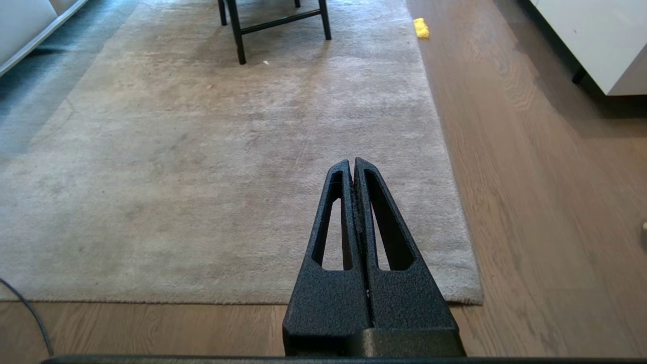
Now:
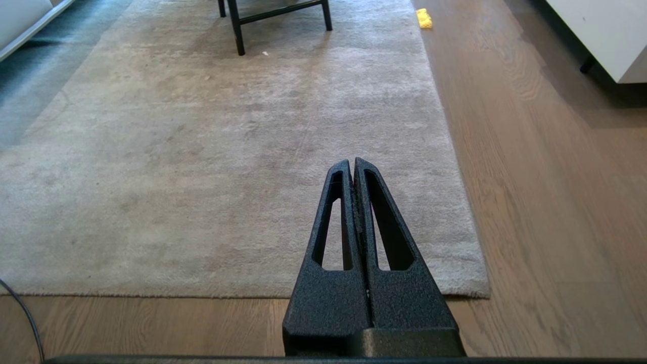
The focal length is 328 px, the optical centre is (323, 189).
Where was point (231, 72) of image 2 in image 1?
[233, 81]
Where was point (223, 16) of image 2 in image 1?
[224, 24]
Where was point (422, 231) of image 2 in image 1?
[418, 239]
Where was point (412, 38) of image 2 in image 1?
[409, 47]
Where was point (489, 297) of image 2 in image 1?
[482, 304]
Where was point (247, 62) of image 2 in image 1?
[248, 71]
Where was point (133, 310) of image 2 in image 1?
[140, 316]
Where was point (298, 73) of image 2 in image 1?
[298, 82]
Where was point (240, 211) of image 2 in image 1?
[242, 219]
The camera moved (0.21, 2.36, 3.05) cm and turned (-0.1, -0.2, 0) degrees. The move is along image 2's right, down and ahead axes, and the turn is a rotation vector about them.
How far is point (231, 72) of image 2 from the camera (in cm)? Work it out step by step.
In image 1: (233, 81)
Lens distortion: small
With the camera's turn undone = (233, 81) rotated by (0.1, 0.2, 0) degrees = (234, 80)
Parallax in y = 80 - 72 = 8 px, too small to triangulate
Estimated depth ≈ 126.3 cm
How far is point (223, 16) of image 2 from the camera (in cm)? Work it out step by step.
In image 1: (224, 24)
Lens distortion: small
With the camera's turn undone = (224, 24) rotated by (0.1, 0.2, 0) degrees = (225, 23)
Parallax in y = 23 - 16 = 7 px, too small to triangulate
Estimated depth ≈ 153.8 cm
